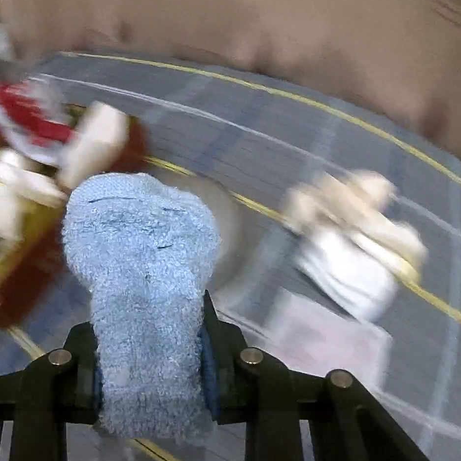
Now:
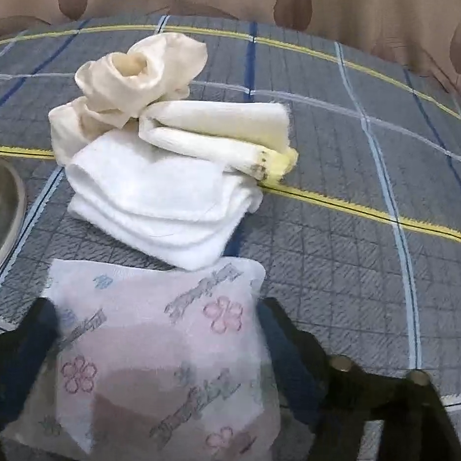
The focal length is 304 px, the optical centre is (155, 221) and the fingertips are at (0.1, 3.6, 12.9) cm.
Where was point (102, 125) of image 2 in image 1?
[328, 219]
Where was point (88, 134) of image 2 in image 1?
[316, 220]
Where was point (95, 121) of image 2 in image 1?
[328, 217]
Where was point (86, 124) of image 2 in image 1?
[319, 215]
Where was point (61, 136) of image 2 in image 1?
[304, 218]
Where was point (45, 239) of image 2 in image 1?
[277, 276]
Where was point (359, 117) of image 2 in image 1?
[457, 234]
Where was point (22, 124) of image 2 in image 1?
[245, 176]
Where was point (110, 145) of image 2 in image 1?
[334, 236]
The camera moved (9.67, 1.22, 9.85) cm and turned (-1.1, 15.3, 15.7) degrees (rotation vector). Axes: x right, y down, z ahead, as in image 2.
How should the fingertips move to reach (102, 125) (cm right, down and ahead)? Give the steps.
In image 1: (328, 219)
Lens distortion: too large to triangulate
Estimated depth ≈ 14.4 cm
Right of the camera ≈ -2.7 cm
Down from the camera ≈ -4.7 cm
From the fingertips = (right, down, depth) - fingertips = (-2.7, -4.7, 14.4) - (0.1, 3.6, 12.9) = (-2.8, -8.3, 1.5) cm
If I closed now, would that point be between the fingertips? no
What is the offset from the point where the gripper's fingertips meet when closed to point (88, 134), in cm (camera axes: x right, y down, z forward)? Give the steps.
In image 1: (316, 220)
Lens distortion: too large to triangulate
Estimated depth ≈ 15.0 cm
Right of the camera ≈ -3.5 cm
Down from the camera ≈ -4.5 cm
From the fingertips = (right, down, depth) - fingertips = (-3.5, -4.5, 15.0) - (0.1, 3.6, 12.9) = (-3.6, -8.1, 2.1) cm
If I closed now, would that point be between the fingertips? no
